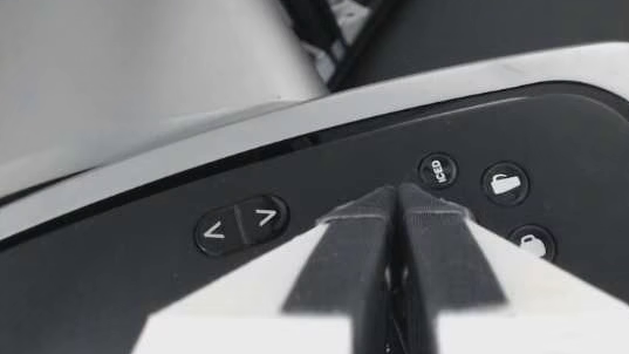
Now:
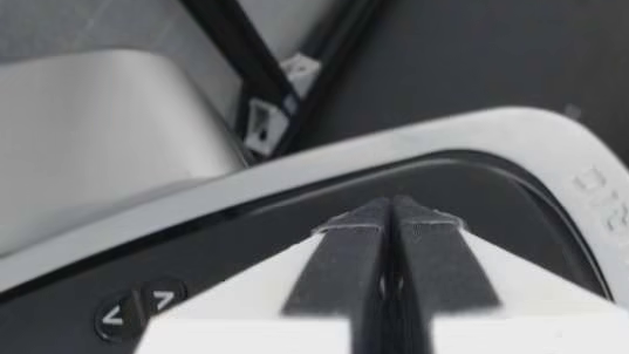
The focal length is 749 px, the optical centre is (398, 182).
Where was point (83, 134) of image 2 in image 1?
[167, 49]
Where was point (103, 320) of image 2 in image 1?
[204, 234]
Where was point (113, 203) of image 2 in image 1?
[203, 120]
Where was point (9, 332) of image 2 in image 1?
[104, 244]
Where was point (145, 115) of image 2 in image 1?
[230, 33]
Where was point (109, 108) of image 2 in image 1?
[192, 24]
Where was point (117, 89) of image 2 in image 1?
[200, 5]
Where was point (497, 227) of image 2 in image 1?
[605, 162]
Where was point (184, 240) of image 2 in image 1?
[284, 160]
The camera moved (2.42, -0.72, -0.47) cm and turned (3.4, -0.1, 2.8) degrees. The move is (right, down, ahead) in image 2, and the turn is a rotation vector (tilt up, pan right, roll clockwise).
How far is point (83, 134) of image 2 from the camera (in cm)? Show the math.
Same point in image 1: (167, 49)
Lens distortion: small
With the camera's turn undone = (167, 49) rotated by (-3.4, 0.1, -2.8) degrees = (165, 106)
Shift in x = 165 - 83 = 82 px
Pixels from centre = 165 - 398 = -233 px
Depth = (focal length * move right - pixels from centre * move ahead) / shift = (749 * 2.42 - (-233) * (-0.47)) / 82 = (1812.58 - 109.51) / 82 = 1703.07 / 82 = 20.8 cm
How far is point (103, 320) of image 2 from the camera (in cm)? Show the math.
Same point in image 1: (204, 234)
Lens distortion: small
With the camera's turn undone = (204, 234) rotated by (-3.4, 0.1, -2.8) degrees = (208, 288)
Shift in x = 208 - 103 = 105 px
Pixels from centre = 208 - 398 = -190 px
Depth = (focal length * move right - pixels from centre * move ahead) / shift = (749 * 2.42 - (-190) * (-0.47)) / 105 = (1812.58 - 89.3) / 105 = 1723.28 / 105 = 16.4 cm
